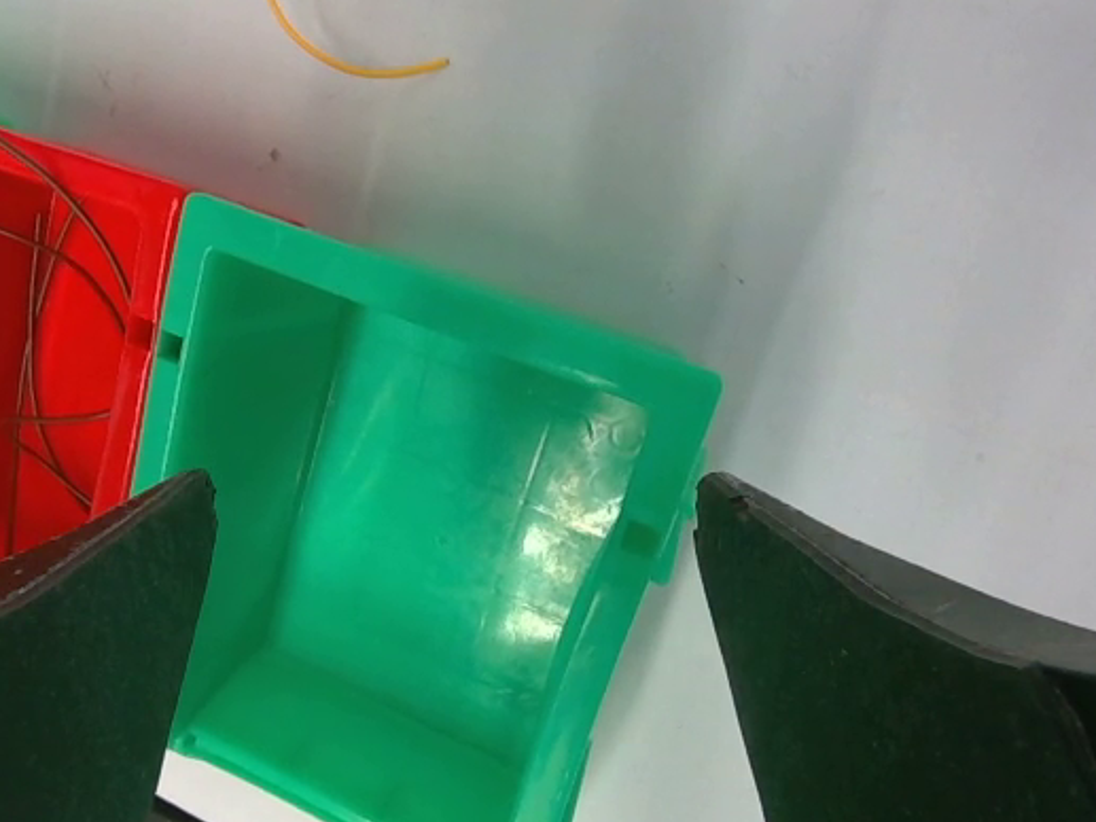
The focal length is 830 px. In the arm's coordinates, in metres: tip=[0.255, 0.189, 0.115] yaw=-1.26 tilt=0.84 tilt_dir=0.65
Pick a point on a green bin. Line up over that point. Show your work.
Green bin: at (452, 467)
Spot straight below the gripper: (574, 417)
Gap right in the picture ≈ -0.038 m
Gap up in the picture ≈ -0.016 m
Picture right, in the arm's axes = (cos(yaw), sin(yaw)) = (cos(-1.26), sin(-1.26)) = (0.306, -0.952)
Picture up, in the arm's axes = (-sin(yaw), cos(yaw)) = (0.952, 0.306)
Move = gap right × picture right + gap up × picture up = -0.038 × (0.306, -0.952) + (-0.016) × (0.952, 0.306) = (-0.027, 0.031) m
New position = tip + move = (0.255, 0.189) + (-0.027, 0.031) = (0.228, 0.220) m
Distance to move = √((-0.027)² + 0.031²) = 0.041 m
Lined up already (within 0.02 m)? 0.041 ≥ 0.02, so no
